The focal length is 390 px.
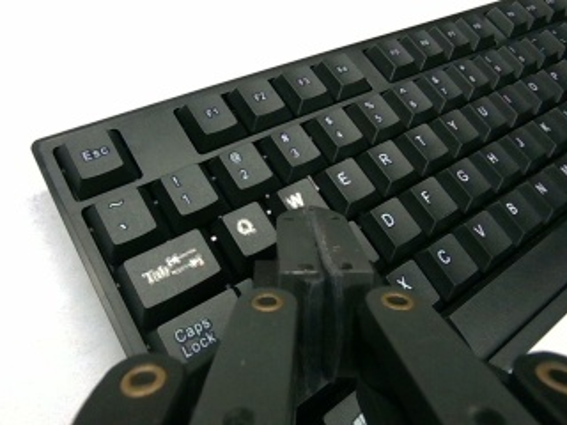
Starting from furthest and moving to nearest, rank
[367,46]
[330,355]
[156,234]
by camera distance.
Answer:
[367,46]
[156,234]
[330,355]

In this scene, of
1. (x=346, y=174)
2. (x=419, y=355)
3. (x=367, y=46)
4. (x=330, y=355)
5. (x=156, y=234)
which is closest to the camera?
(x=419, y=355)

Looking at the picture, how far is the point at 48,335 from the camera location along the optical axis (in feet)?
0.339

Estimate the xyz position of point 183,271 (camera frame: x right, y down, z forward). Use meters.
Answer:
(-0.026, 0.015, 0.100)

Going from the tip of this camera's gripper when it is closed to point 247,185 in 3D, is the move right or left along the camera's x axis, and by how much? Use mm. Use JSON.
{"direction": "left", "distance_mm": 18}

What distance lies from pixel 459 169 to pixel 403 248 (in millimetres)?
42

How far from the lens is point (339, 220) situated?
0.300 feet

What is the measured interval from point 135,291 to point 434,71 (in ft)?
0.471

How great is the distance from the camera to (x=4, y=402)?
0.094m

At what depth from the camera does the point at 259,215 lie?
112 mm

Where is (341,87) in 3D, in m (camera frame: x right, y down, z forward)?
(0.021, -0.046, 0.143)

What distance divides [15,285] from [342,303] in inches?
3.69

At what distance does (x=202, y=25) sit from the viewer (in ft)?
0.579

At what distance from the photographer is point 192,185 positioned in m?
0.112

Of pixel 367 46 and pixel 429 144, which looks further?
pixel 367 46

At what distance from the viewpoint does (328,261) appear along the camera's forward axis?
78 millimetres

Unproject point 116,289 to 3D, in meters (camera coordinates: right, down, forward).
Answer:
(-0.042, 0.020, 0.096)

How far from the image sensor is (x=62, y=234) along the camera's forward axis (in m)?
0.118

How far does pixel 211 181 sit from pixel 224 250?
0.022 meters

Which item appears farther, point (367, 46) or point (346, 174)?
point (367, 46)

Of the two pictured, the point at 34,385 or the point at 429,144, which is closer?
the point at 34,385

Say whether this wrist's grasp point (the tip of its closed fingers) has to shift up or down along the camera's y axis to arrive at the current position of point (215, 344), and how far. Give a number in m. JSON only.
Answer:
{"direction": "down", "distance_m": 0.025}

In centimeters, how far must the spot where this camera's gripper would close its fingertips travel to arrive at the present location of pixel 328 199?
1.8

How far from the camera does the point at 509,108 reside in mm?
162

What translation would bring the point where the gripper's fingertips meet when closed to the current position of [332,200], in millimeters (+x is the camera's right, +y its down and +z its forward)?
(8, -11, 10)

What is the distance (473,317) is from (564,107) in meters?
0.118

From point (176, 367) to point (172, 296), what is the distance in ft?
0.141
